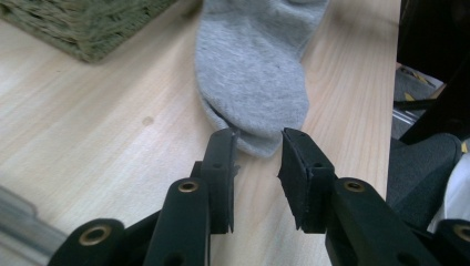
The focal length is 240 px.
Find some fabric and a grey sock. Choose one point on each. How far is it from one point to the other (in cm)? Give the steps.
Fabric: pixel (455, 210), depth ≈ 21.3 cm
Grey sock: pixel (255, 33), depth ≈ 19.0 cm
Difference in the image plane ≈ 23.3 cm
Depth difference = 21.3 - 19.0 = 2.3 cm
Distance = sqrt(difference in the image plane^2 + depth difference^2) = sqrt(23.3^2 + 2.3^2) = 23.4 cm
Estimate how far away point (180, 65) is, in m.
0.17
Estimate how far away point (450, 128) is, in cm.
35.4
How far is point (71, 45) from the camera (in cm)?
14.1
